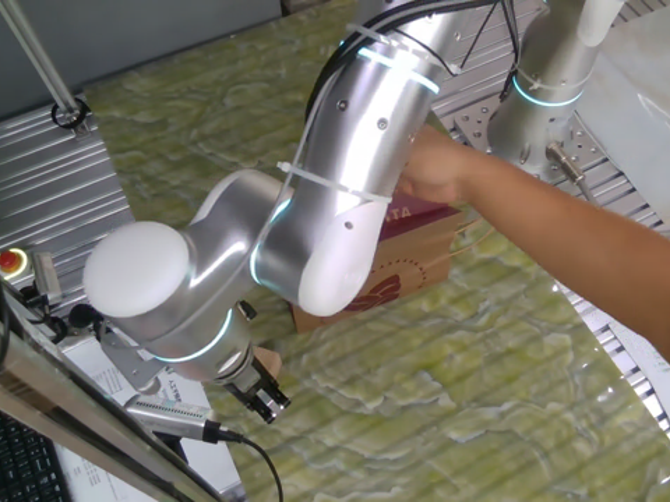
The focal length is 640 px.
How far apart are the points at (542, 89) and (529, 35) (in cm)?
9.1
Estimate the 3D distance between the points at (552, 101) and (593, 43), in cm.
12.4
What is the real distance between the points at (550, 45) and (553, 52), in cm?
1.2
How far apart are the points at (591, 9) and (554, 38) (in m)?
0.090
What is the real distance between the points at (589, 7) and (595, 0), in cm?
1.2
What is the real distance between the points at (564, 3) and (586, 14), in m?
0.036
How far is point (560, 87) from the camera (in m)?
1.048
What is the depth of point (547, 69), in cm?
102.1
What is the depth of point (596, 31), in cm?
94.6
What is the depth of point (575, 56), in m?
0.990
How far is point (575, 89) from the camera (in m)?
1.069
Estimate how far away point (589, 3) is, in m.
0.885
